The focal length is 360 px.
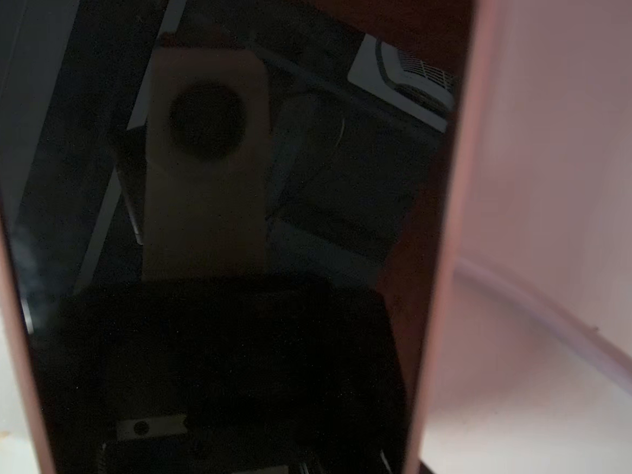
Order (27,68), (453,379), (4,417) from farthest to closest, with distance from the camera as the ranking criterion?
(453,379)
(4,417)
(27,68)

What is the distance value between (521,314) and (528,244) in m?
0.019

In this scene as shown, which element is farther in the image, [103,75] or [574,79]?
[574,79]

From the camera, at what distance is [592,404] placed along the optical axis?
0.128 metres

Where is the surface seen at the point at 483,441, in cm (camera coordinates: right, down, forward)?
(4.9, 5.8, 12.4)

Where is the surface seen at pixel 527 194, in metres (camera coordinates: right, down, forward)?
(0.044, -0.008, 0.094)

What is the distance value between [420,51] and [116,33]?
0.055m

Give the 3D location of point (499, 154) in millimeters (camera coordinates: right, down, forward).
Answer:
(37, -16, 88)

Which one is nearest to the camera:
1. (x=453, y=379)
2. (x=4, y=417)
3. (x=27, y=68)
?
(x=27, y=68)

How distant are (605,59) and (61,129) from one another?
0.105 meters

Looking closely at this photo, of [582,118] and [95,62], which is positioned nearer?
[95,62]

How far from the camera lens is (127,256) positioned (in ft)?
0.222

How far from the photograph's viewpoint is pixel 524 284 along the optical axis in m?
0.104

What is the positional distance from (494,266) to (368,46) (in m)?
0.057

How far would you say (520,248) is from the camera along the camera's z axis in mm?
99

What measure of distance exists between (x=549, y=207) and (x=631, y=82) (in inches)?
0.99

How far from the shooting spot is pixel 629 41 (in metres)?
0.087

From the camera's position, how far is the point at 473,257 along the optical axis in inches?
3.80

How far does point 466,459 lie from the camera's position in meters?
0.125

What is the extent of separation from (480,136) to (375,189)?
0.023 m

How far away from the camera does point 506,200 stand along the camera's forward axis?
0.093 metres

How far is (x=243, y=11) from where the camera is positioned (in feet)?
0.208

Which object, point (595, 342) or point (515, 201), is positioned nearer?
point (515, 201)
